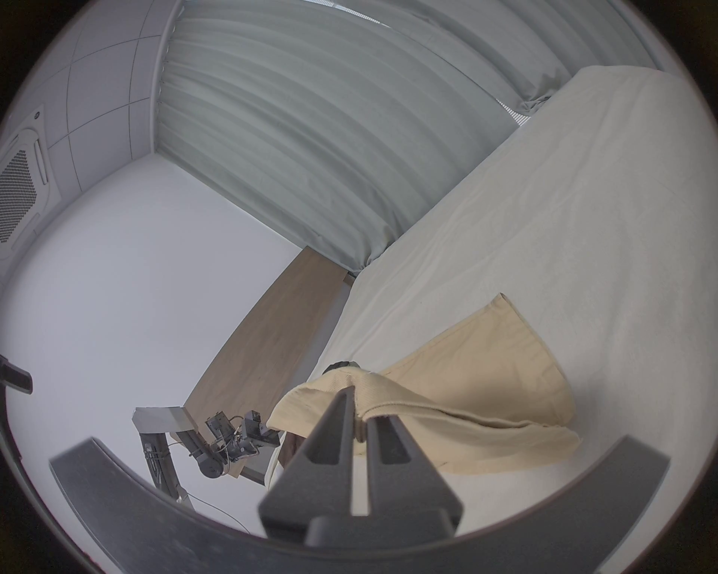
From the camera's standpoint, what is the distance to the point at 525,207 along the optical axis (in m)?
0.348

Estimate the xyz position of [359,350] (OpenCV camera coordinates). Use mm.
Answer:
(7, 226, 685)

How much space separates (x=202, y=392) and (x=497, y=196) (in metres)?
1.450

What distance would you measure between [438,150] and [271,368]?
4.683 feet

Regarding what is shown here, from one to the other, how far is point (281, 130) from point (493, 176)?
1.133 metres

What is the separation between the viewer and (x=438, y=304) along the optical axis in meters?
0.463

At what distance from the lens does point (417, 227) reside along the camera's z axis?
101.8 centimetres

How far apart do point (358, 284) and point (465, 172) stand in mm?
928

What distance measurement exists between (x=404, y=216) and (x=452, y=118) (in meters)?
0.606

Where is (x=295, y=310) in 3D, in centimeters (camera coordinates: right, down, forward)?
(-39.5, 14.3, 118.6)

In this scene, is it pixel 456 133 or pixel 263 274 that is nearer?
pixel 456 133

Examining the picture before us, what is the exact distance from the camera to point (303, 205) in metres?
1.259

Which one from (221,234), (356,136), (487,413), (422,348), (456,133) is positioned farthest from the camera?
(221,234)

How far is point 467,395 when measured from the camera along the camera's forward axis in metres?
0.247

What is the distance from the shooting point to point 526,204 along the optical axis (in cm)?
34.6

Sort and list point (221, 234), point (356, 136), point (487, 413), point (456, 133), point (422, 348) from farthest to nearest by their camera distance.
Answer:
point (221, 234) → point (356, 136) → point (456, 133) → point (422, 348) → point (487, 413)

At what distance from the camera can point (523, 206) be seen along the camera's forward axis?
35.5 cm

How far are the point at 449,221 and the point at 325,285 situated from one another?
944mm

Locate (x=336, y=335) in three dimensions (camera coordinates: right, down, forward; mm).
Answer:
(-120, 260, 1038)

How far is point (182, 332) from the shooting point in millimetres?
819

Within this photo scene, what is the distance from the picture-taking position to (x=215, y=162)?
3.679 feet

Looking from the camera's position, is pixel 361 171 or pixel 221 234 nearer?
pixel 361 171

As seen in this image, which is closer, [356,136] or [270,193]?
[356,136]
